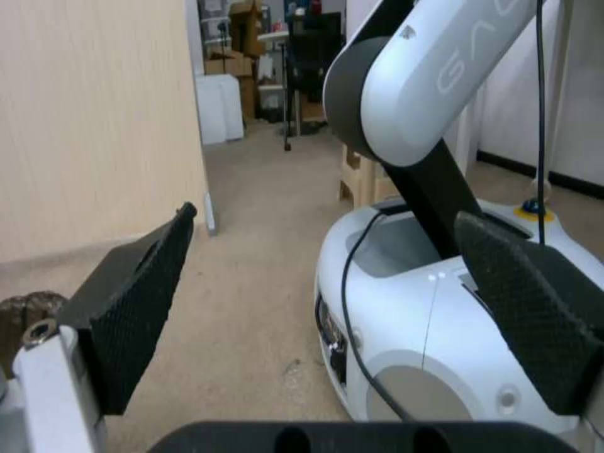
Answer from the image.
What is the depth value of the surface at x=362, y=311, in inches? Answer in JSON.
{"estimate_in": 20.4}
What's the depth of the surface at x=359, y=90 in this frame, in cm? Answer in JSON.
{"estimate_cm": 45.1}
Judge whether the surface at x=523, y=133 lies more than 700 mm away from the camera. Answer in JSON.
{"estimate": true}
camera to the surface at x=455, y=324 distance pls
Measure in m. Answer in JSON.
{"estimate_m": 0.436}
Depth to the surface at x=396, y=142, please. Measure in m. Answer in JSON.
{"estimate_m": 0.425}
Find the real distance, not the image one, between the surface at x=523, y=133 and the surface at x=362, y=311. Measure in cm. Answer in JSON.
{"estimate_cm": 159.5}
